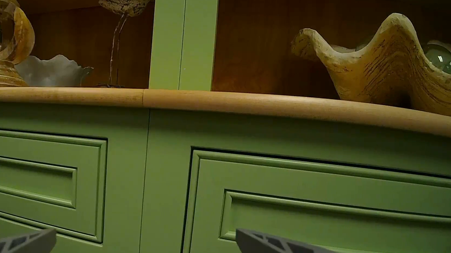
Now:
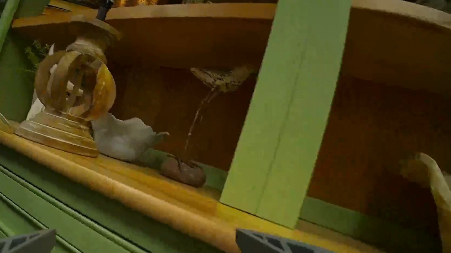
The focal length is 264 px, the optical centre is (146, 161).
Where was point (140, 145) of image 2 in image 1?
[68, 82]
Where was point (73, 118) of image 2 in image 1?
[1, 62]
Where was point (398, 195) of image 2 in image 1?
[297, 76]
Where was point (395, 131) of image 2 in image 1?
[285, 24]
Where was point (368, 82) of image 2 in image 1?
out of view
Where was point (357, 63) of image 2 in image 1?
out of view
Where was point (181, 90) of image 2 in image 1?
[94, 27]
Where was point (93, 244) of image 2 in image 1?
[52, 152]
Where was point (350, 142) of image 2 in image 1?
[249, 42]
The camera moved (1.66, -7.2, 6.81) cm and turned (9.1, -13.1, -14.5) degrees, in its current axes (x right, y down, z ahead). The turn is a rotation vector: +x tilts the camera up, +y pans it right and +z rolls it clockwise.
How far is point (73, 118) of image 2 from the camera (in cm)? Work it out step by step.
In image 1: (1, 62)
Lens distortion: too large to triangulate
Depth ≈ 43.4 cm
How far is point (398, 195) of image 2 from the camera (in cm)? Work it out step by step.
In image 1: (297, 76)
Lens distortion: too large to triangulate
Depth ≈ 45.7 cm
